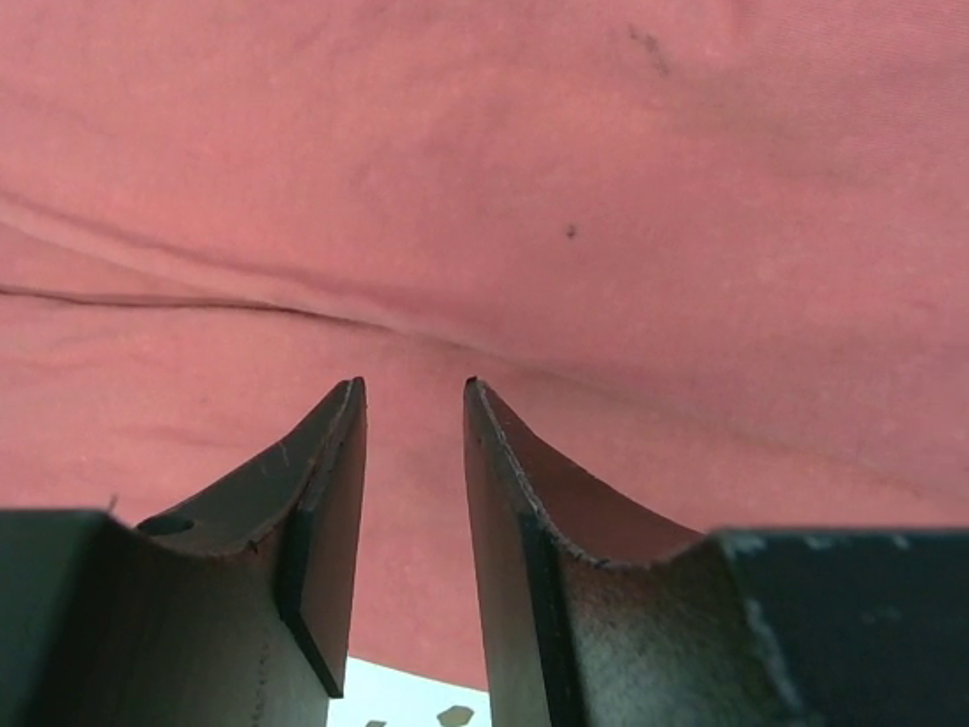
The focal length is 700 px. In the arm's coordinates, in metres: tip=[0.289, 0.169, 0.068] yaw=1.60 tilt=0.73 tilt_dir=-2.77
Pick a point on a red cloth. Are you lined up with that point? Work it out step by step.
Red cloth: at (231, 146)
Where the gripper would land, going straight down: (469, 342)
Gap right in the picture ≈ -0.072 m
Gap up in the picture ≈ 0.056 m
Picture right, in the arm's axes = (cos(yaw), sin(yaw)) = (cos(1.60), sin(1.60)) = (-0.029, 1.000)
Picture up, in the arm's axes = (-sin(yaw), cos(yaw)) = (-1.000, -0.029)
Move = gap right × picture right + gap up × picture up = -0.072 × (-0.029, 1.000) + 0.056 × (-1.000, -0.029) = (-0.054, -0.074) m
Goal = tip + move = (0.289, 0.169) + (-0.054, -0.074) = (0.235, 0.095) m
Length of the move = √((-0.054)² + (-0.074)²) = 0.092 m
Lined up (within 0.02 m)? 0.092 ≥ 0.02, so no
